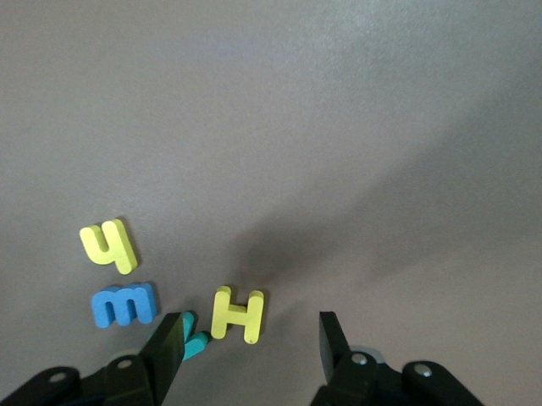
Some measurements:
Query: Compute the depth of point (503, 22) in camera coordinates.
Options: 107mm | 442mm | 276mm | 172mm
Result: 172mm
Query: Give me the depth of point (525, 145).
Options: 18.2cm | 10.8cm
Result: 18.2cm
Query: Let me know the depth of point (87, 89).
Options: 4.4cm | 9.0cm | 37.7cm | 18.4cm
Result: 18.4cm
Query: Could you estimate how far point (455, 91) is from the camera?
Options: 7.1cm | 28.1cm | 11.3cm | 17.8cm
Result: 17.8cm
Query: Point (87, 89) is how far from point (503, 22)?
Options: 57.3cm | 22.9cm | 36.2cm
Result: 22.9cm
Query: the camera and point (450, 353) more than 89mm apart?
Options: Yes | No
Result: Yes
